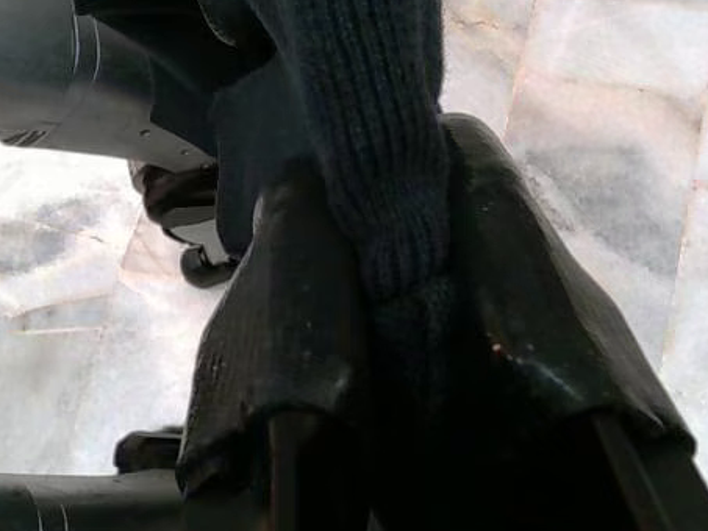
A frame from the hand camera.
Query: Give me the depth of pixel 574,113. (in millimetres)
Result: 850
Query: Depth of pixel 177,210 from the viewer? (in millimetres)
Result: 438
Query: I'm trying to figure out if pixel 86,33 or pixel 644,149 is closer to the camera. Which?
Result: pixel 86,33
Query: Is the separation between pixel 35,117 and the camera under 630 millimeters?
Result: yep
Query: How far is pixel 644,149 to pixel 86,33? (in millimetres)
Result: 749
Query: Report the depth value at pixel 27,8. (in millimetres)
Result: 251
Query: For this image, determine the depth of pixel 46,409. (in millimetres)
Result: 804
